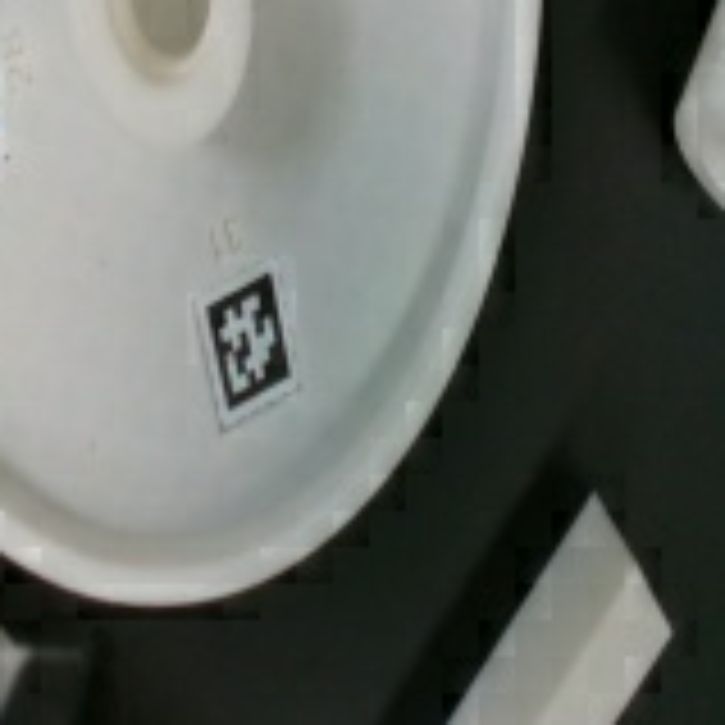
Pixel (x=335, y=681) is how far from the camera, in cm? 25.0cm.
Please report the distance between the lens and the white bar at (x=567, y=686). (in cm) 23.3cm.
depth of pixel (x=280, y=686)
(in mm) 247mm.
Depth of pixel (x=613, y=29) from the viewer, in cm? 22.2cm.
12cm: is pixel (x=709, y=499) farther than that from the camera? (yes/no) Yes.
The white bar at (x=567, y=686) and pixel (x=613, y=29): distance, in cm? 11.8cm.
